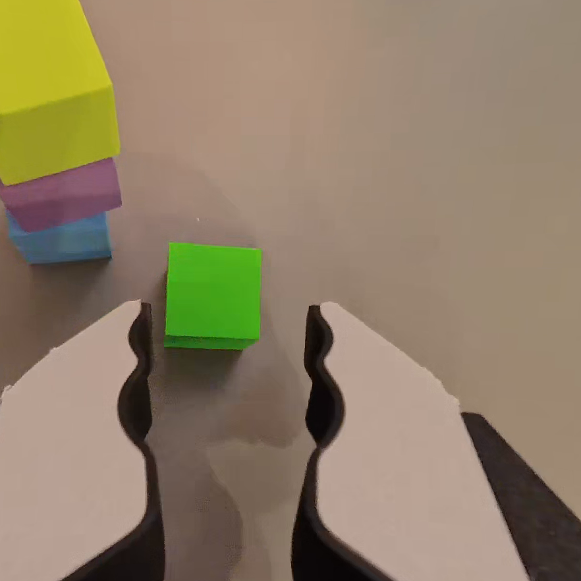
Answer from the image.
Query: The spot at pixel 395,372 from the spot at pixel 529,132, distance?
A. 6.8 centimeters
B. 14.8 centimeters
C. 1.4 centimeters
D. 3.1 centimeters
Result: B
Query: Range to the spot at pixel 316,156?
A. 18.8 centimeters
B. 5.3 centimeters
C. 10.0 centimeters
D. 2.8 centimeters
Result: A
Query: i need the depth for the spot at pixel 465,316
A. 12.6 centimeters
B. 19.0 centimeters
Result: B
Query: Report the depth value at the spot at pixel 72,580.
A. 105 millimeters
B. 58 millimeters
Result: B
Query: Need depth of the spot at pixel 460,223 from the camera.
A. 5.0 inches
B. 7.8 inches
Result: B
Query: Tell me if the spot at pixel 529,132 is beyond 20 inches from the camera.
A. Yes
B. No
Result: B
